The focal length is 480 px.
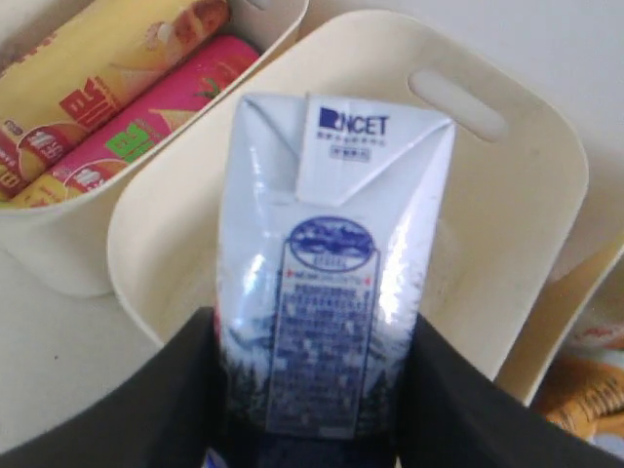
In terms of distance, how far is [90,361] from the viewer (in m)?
0.314

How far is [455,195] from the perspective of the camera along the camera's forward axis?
0.369 metres

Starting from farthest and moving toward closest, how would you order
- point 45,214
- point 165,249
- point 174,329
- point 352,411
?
point 174,329, point 165,249, point 45,214, point 352,411

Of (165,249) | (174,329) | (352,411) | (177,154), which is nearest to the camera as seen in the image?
(352,411)

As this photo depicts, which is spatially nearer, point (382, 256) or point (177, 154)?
point (382, 256)

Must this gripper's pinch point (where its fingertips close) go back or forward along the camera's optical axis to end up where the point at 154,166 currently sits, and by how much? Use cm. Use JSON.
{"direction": "forward", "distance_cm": 10.8}

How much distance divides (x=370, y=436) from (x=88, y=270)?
0.817 feet

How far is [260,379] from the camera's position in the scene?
87mm

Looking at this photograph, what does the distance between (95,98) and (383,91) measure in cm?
19.5

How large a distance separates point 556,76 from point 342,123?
25.2 cm

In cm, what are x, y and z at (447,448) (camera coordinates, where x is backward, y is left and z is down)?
(-7.4, -2.1, 3.6)

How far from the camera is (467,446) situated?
0.068m

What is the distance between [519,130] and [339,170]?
26.1 centimetres

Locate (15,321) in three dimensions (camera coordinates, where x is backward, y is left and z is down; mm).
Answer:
(-317, 193, 70)

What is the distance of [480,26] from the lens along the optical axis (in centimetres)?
29.1

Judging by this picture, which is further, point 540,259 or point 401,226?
point 540,259

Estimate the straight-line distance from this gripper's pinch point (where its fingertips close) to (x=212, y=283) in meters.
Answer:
0.230

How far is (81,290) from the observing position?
0.305 m

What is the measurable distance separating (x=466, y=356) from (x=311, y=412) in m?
0.166

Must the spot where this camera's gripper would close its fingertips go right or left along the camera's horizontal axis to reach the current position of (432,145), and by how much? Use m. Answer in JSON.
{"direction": "right", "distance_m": 0.022}

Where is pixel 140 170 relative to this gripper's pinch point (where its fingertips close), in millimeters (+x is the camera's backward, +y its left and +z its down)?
(-104, 78, -52)

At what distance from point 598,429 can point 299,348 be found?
0.591 feet

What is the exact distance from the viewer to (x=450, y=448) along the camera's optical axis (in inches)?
2.87

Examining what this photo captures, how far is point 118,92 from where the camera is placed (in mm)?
320

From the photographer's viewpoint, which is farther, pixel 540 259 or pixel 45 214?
pixel 540 259

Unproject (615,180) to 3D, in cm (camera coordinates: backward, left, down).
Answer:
(-30.6, -19.2, -2.1)

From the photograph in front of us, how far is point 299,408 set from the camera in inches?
3.33
